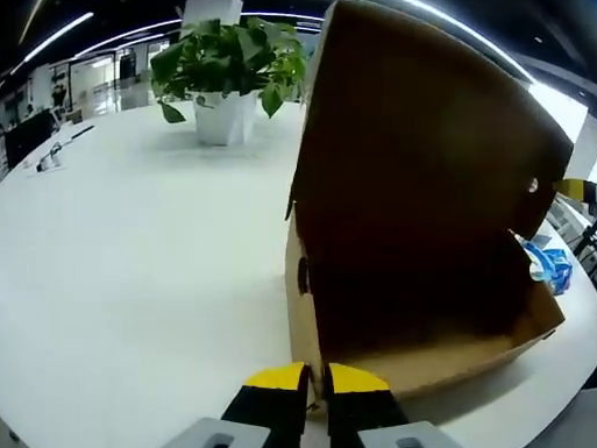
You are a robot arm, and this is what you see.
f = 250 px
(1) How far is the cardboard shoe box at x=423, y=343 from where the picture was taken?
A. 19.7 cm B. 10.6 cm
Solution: A
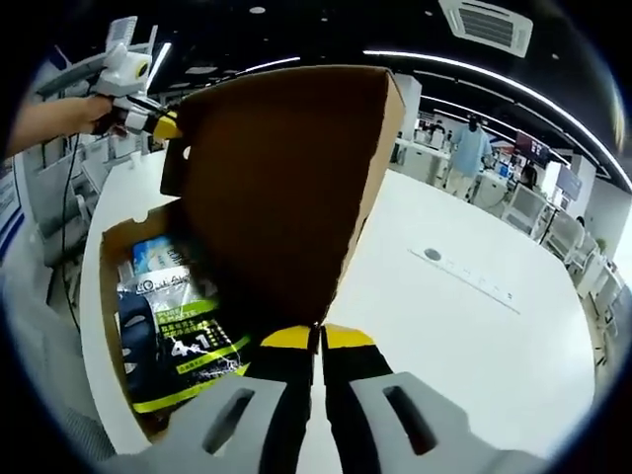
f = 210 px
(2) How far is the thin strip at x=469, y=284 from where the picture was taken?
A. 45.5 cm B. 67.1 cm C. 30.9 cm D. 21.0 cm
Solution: C
